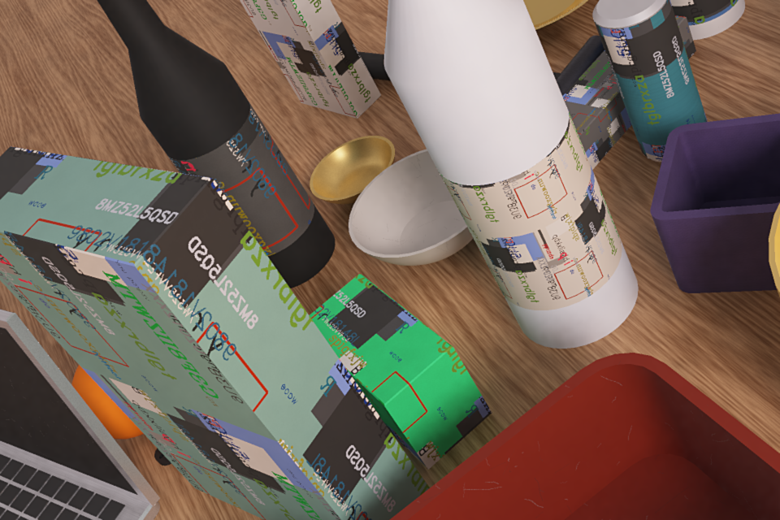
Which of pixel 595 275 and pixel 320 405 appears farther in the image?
pixel 595 275

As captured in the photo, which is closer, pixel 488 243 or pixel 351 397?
pixel 351 397

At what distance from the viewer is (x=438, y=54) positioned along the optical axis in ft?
1.98

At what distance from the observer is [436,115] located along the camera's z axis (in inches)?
24.71

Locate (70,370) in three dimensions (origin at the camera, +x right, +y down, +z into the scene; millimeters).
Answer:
(-282, 98, 977)

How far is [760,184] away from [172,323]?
43.0 cm

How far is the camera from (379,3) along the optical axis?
47.90 inches

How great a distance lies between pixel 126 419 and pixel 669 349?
0.40m

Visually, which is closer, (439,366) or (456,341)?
(439,366)

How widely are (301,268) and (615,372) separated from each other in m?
0.37

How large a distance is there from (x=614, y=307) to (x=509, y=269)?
0.08 meters

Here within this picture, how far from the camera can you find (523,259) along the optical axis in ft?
2.29

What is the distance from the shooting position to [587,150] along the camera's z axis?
858mm

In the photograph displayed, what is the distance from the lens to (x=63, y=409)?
0.75m

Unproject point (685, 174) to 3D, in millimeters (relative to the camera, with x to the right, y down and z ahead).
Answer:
(202, -59, 756)

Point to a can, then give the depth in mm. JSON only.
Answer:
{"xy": [649, 69], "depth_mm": 776}

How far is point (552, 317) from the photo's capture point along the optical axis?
2.399 ft

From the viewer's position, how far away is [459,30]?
0.60 m
